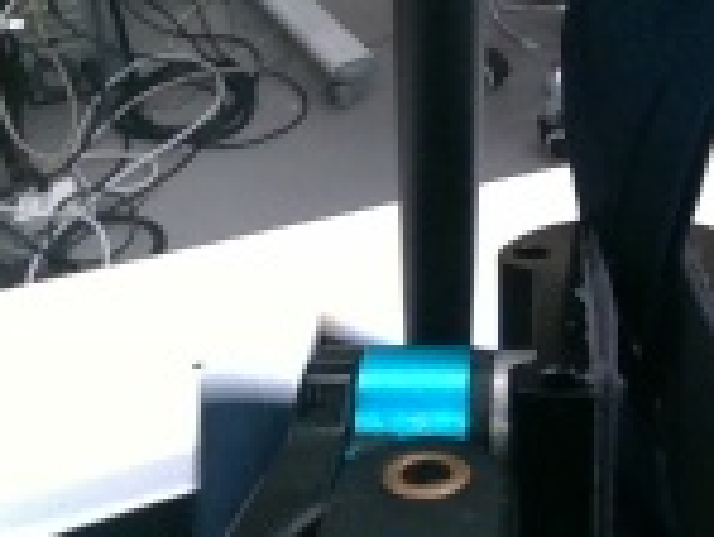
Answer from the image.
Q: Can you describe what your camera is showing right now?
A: Black mechanical parts with a shiny blue cylindrical piece and a copper-coloured ring are close to the camera, in front of a white surface, with tangled cables on a grey floor behind.
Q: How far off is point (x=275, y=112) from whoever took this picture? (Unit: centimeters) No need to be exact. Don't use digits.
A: one hundred fifty-eight centimetres
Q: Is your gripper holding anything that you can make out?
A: Nothing that can be made out
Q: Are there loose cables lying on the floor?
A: Yes, a tangle of them
